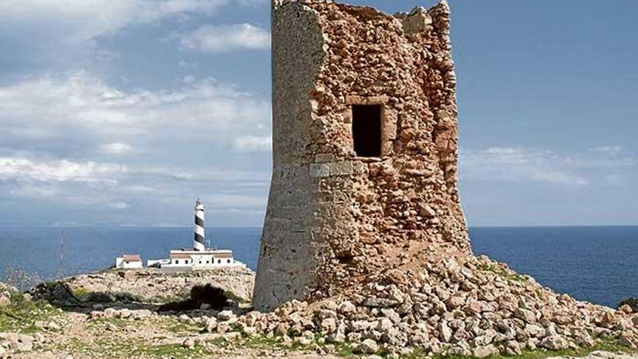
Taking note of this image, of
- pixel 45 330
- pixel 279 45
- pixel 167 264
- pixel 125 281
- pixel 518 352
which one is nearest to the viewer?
pixel 518 352

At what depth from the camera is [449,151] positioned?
15.9 meters

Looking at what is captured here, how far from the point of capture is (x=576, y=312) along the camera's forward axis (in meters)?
13.8

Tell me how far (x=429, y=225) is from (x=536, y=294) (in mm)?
2440

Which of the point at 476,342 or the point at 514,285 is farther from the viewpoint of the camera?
the point at 514,285

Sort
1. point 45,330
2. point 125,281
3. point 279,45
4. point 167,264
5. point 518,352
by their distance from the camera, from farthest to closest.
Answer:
point 167,264
point 125,281
point 279,45
point 45,330
point 518,352

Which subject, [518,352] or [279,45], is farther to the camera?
[279,45]

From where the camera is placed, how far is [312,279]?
14.7 meters

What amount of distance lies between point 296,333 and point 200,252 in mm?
32031

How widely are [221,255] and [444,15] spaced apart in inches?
1212

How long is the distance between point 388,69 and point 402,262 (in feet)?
12.8

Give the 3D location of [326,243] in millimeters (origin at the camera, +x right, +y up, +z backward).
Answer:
(148, -1242, -14656)

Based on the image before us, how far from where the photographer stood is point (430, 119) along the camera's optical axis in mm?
15625

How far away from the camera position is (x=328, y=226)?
14719 mm

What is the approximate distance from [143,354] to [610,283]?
181 ft

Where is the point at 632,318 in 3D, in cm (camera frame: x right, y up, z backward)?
(569, -253, -1367)

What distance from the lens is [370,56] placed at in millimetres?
15133

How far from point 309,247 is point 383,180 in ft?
6.54

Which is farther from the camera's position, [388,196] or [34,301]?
[34,301]

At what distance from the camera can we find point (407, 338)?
1208 centimetres

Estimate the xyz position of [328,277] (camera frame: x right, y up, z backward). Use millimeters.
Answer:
(189, -1887, -14516)

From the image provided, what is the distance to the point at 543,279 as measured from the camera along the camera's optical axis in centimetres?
6400

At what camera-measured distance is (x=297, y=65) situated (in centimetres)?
1553
